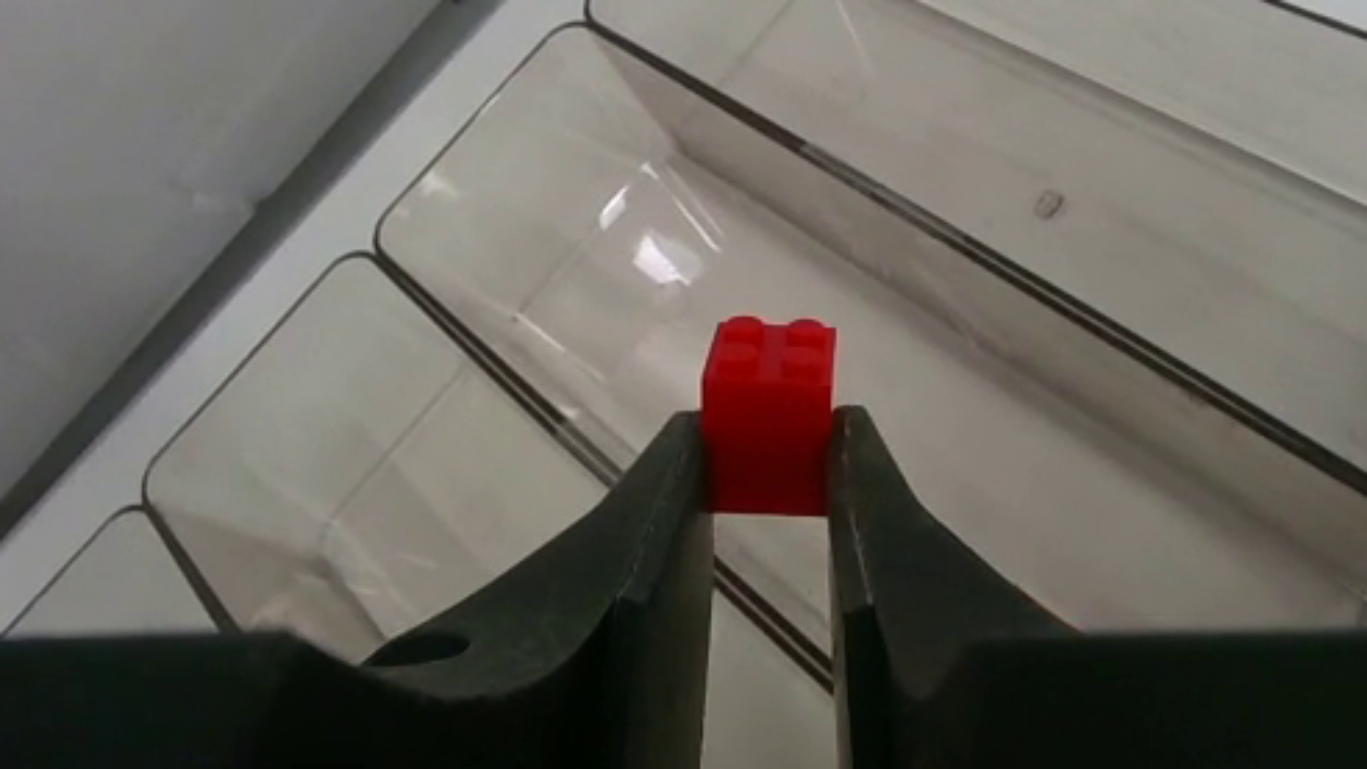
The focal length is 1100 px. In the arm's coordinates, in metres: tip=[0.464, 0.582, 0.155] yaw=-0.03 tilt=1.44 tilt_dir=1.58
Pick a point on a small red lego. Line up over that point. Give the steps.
Small red lego: pixel (768, 409)
Spot straight below the gripper: (775, 433)
Offset right in the image ≈ 0.004 m
Offset up in the image ≈ -0.003 m
Image right, in the arm's axes = (cos(yaw), sin(yaw)) = (cos(-0.03), sin(-0.03)) = (1.000, -0.030)
Image up, in the arm's axes = (-sin(yaw), cos(yaw)) = (0.030, 1.000)
Move = offset right × image right + offset up × image up = 0.004 × (1.000, -0.030) + (-0.003) × (0.030, 1.000) = (0.004, -0.003) m
New position = tip + move = (0.464, 0.582) + (0.004, -0.003) = (0.468, 0.579) m
Length of the move = √(0.004² + (-0.003)²) = 0.005 m
Lined up before the move (within 0.02 m)? 0.005 < 0.02, so yes
